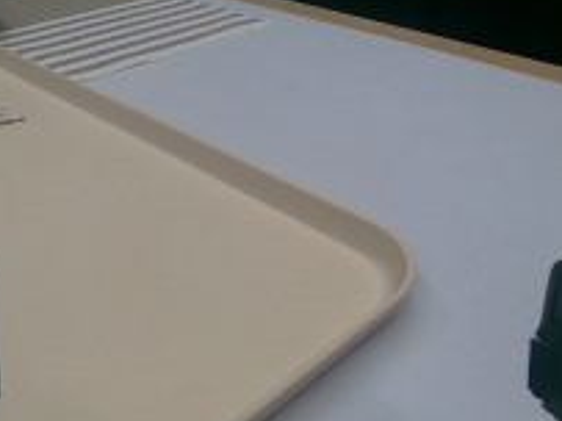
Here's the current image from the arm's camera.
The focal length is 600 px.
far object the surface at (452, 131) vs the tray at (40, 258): the surface at (452, 131)
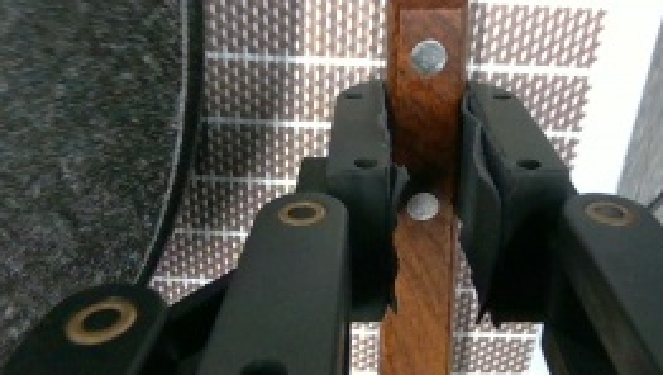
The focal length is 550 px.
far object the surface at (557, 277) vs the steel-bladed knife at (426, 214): the steel-bladed knife at (426, 214)
